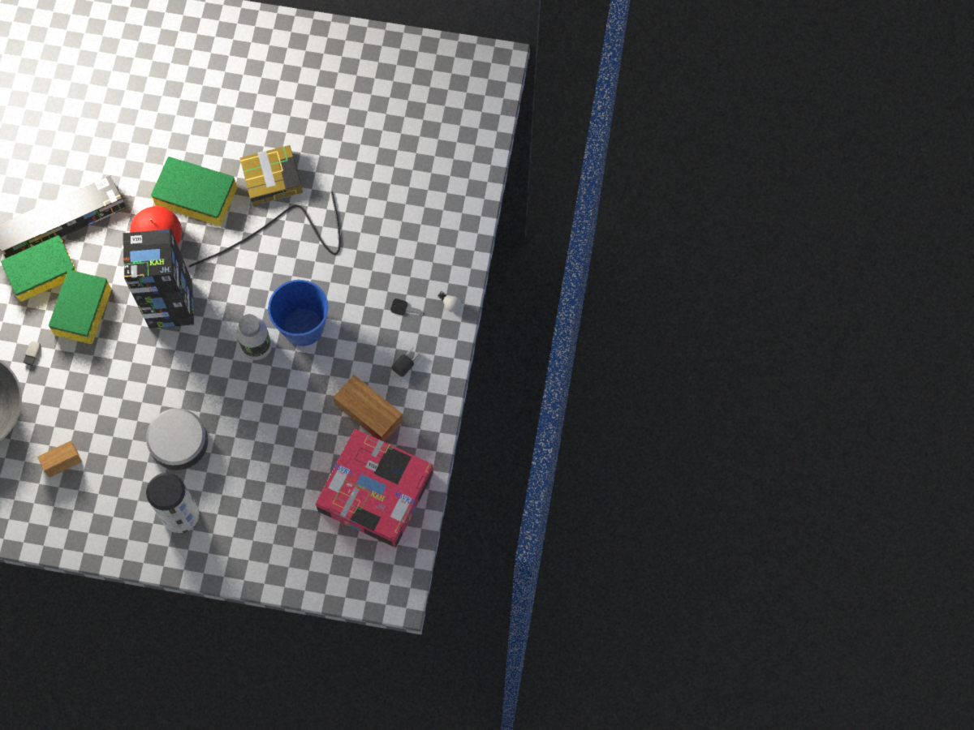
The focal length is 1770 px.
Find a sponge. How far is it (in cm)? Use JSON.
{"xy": [194, 191], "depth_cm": 264.6}
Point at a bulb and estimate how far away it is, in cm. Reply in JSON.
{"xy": [450, 302], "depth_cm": 260.3}
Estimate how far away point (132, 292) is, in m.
2.48
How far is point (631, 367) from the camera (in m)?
3.42
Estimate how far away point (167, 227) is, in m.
2.60
